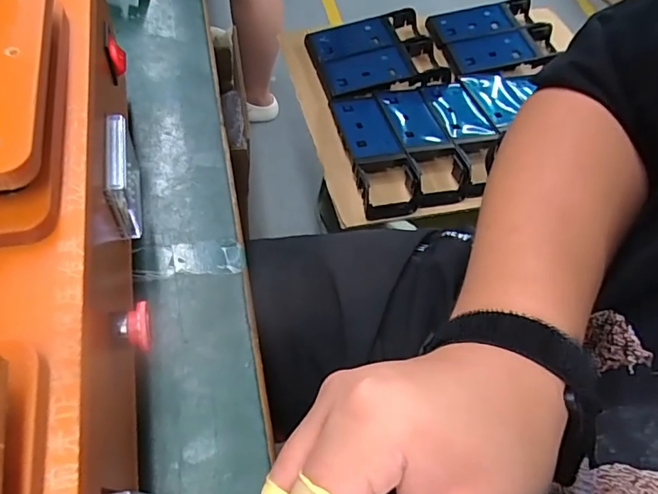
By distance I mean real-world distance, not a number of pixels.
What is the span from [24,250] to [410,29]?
80.9 centimetres

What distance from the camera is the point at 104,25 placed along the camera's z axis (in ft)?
0.927

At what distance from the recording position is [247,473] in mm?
255

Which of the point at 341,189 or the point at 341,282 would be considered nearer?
the point at 341,282

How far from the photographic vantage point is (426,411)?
165mm

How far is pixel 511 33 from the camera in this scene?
0.832m

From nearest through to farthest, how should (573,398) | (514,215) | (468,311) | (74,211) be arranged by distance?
1. (74,211)
2. (573,398)
3. (468,311)
4. (514,215)

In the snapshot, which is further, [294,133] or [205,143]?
[294,133]

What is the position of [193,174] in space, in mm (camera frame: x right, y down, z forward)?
(-99, -53, 341)

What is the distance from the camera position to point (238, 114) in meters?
0.852

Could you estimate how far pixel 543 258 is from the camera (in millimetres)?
251

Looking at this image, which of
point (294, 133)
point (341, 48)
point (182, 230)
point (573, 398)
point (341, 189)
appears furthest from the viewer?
point (294, 133)

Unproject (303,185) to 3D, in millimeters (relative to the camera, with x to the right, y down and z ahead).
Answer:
(-70, -161, 1238)

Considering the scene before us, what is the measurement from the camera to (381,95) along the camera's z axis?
74.5cm

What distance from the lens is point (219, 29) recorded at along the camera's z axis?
4.244 ft

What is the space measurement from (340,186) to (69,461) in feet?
1.814

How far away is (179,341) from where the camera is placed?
282mm

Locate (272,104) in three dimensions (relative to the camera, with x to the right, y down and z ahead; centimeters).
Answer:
(-15.0, -37.2, 122.7)

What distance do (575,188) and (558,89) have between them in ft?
0.233

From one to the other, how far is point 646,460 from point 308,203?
101.1cm

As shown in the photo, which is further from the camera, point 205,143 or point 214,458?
point 205,143

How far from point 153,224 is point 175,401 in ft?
0.387

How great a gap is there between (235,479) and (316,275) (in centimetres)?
21.3
